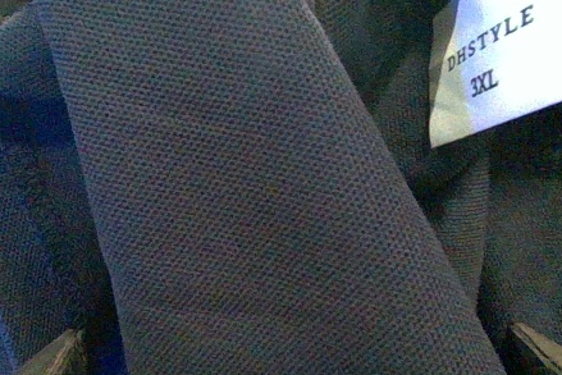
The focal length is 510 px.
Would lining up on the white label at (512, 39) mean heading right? yes
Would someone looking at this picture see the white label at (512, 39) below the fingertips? no
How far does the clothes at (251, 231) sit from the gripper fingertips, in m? 0.033 m
